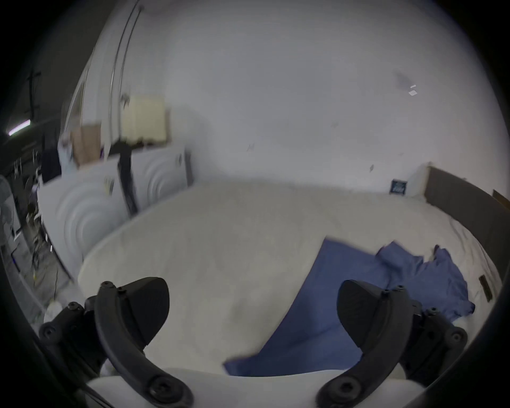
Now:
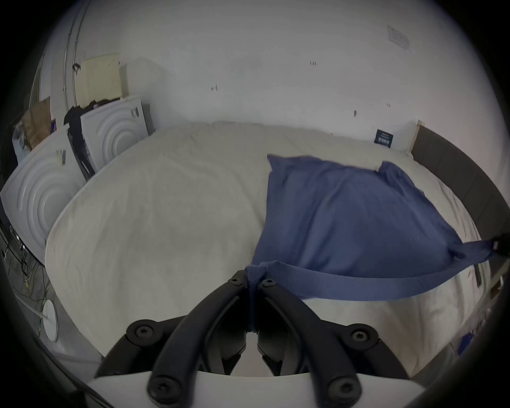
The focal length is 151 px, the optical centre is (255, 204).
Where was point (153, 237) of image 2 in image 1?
[219, 278]
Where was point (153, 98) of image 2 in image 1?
[194, 147]
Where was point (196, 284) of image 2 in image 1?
[257, 311]
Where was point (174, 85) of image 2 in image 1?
[214, 140]
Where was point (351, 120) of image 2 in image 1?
[367, 175]
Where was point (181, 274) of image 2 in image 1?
[246, 304]
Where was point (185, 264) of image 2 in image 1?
[248, 298]
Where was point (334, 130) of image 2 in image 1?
[354, 186]
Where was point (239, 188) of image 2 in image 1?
[283, 246]
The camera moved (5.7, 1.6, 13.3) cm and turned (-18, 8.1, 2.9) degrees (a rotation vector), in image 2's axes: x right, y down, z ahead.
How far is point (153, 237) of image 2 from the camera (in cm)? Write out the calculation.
Match in image 1: (219, 278)
Lens distortion: too large to triangulate
Depth ≈ 24.1 cm
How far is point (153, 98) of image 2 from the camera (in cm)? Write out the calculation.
Match in image 1: (194, 147)
Lens distortion: too large to triangulate
Depth ≈ 85.7 cm
